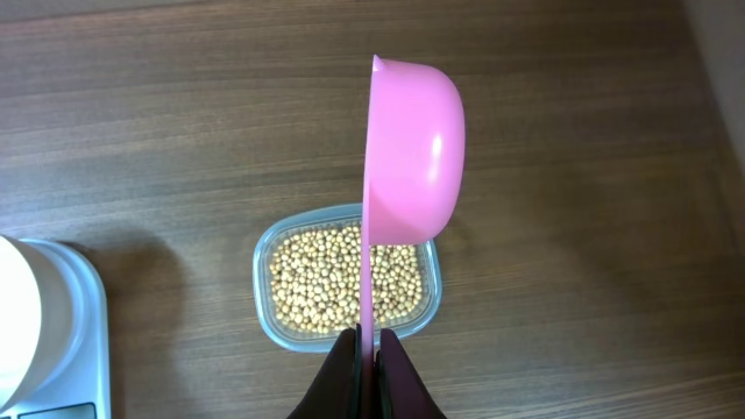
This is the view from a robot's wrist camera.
TCP to the pink scoop near (413, 153) along tool axis - 0.038m
hand-cam up/down offset from the gripper axis to the pink scoop near (413, 153) - 0.039m up
end effector tip to the beans near (332, 279) distance - 0.252m
the pink scoop near (413, 153) sideways correction - 0.013m to the right
